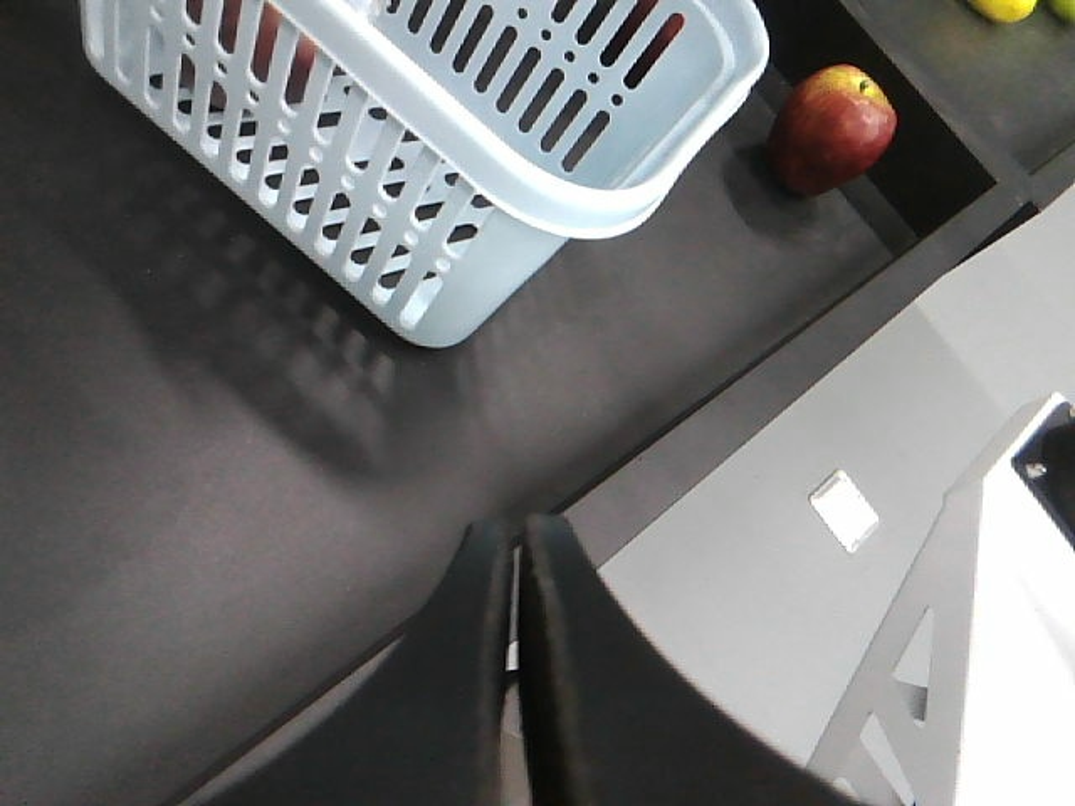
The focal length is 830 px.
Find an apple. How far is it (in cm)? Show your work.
Position in the image: (833, 126)
Endpoints: (798, 86), (857, 176)
Size in the image = sqrt((857 - 798)^2 + (176 - 86)^2) = 108 px
True size: about 7.1 cm
Distance = focal length * true size / size in the image = 830 * 7.1 / 108 = 54.6 cm
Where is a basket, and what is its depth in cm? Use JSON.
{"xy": [427, 143], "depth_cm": 26.7}
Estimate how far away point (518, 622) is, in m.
0.105
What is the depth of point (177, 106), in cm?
36.0
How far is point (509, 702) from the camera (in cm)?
10.3
